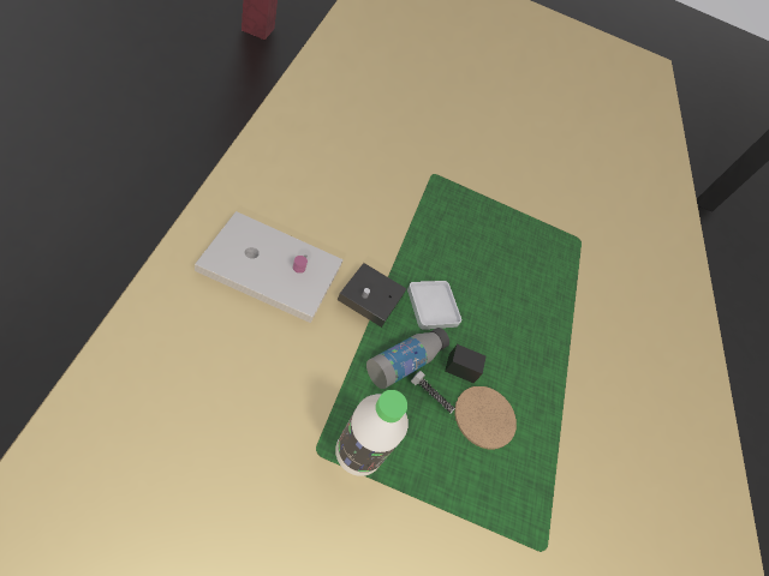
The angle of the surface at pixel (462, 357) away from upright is 89 degrees.
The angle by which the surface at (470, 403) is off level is 0 degrees.
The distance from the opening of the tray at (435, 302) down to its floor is 1.0 centimetres.
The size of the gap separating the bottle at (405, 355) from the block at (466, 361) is 0.9 centimetres.
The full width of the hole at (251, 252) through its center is 2.0 centimetres.
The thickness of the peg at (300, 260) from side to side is 1.9 centimetres.
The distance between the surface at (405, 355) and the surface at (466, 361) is 9.2 centimetres.
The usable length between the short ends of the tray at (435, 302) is 7.3 centimetres.
